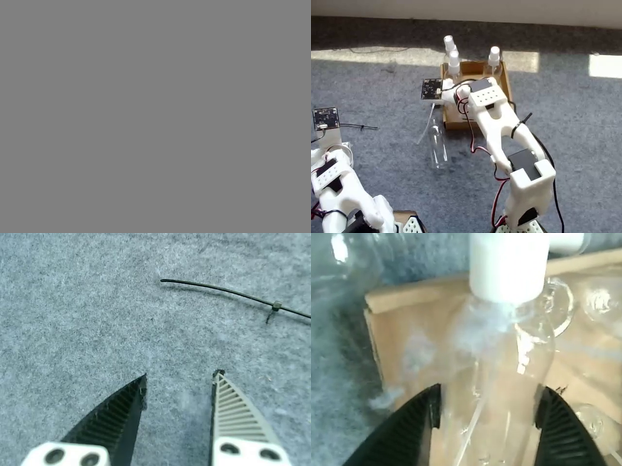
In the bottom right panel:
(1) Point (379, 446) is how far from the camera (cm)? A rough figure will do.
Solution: Somewhere near 9 centimeters.
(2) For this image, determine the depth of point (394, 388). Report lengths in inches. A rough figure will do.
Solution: It's 6 inches away.
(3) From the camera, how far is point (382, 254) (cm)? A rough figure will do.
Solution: 13 centimeters, roughly.
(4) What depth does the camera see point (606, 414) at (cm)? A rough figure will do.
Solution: That's 19 centimeters.
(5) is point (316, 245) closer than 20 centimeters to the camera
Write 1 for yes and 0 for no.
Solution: 1
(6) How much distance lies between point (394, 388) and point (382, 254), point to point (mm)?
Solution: My estimate is 69 millimeters.
